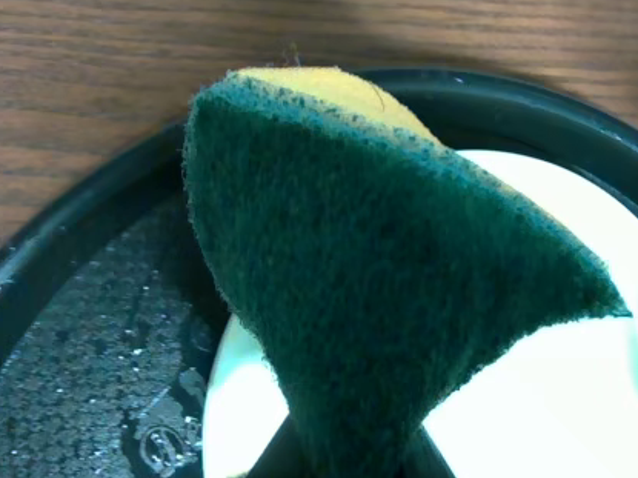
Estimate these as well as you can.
point (291, 239) distance to camera (cm) = 6.7
point (383, 16) camera depth (cm) = 19.1
point (9, 206)-point (460, 34) closer to camera = point (9, 206)
range to point (564, 49) (cm) = 20.2
distance from camera to point (179, 152) (cm) = 15.8
